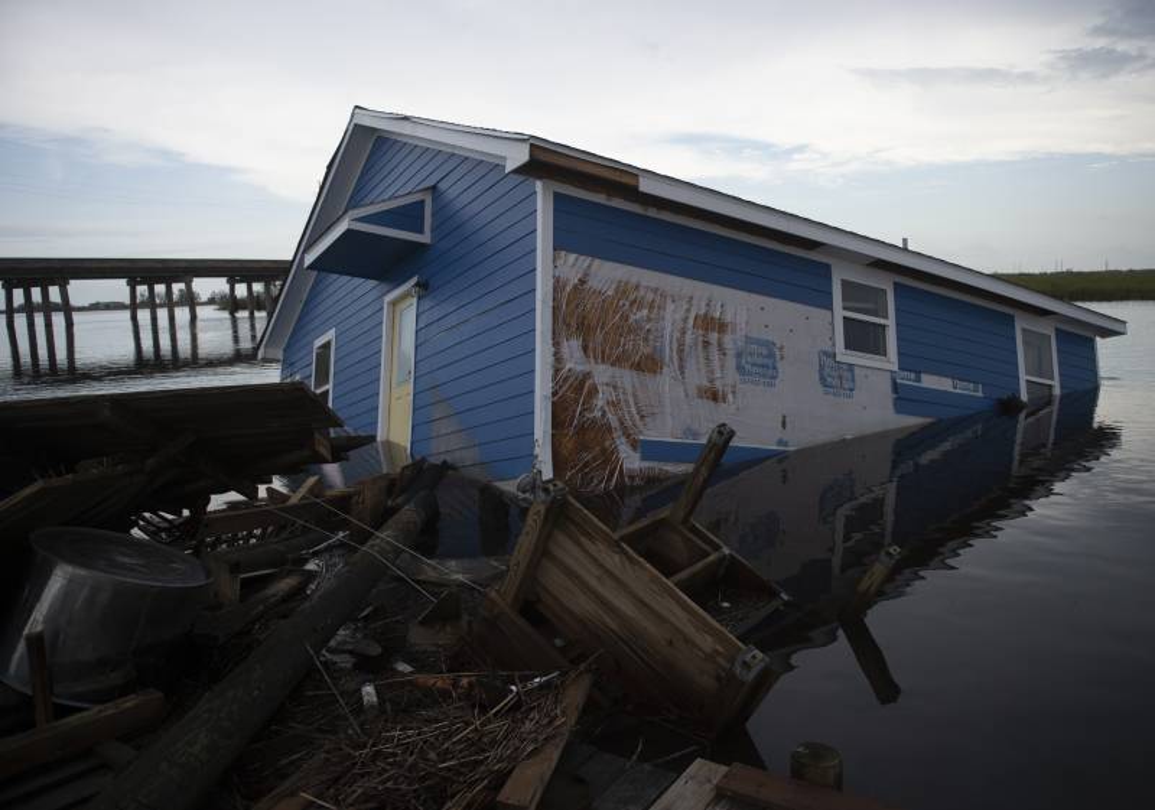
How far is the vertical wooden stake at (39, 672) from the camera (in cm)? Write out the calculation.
Edges: (35, 631), (45, 725)
Actual size ≈ 37.8 cm
Size in the image = √((45 - 35)² + (725 - 631)²) = 95 px
Focal length ≈ 740 px
Depth = focal length · actual size / size in the image = 740 · 37.8 / 95 = 294.4 cm
